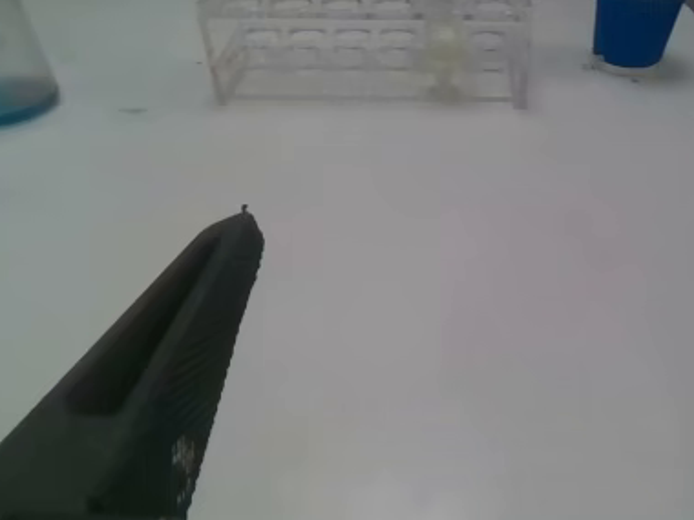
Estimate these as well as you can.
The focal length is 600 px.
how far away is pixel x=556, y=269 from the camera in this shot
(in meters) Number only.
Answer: 0.31
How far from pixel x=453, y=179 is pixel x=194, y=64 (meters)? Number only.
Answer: 0.27
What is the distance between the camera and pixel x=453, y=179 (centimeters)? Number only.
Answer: 38
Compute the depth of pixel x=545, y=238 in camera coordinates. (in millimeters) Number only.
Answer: 328
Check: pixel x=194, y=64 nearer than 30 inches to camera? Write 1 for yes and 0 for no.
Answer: 1
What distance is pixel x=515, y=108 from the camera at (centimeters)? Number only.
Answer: 44
